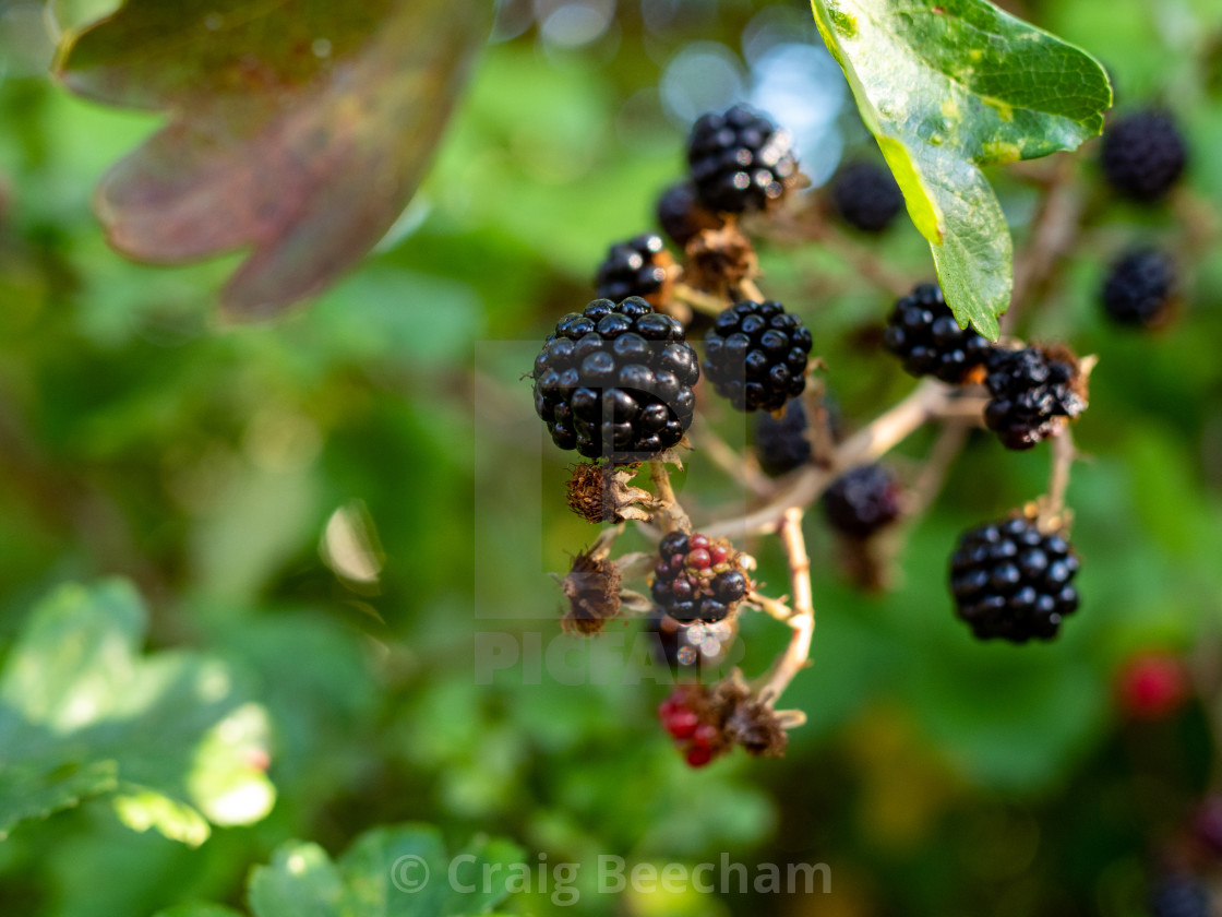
Q: Would the blackberry at (617, 382) make it through a 0.72 centimetres-wide passage?
a) No b) Yes
A: a
Q: Camera distance of the dried sepal at (608, 495)?
a) 5 centimetres b) 27 centimetres c) 8 centimetres d) 15 centimetres
A: d
Q: Which is the closer of the two, the brown stem at (843, 460) or the blackberry at (617, 382)?
a) the brown stem b) the blackberry
A: b
Q: Give the depth of the thorny branch at (798, 610) relative to the camera.
a) 33 centimetres b) 23 centimetres c) 47 centimetres d) 16 centimetres
A: d
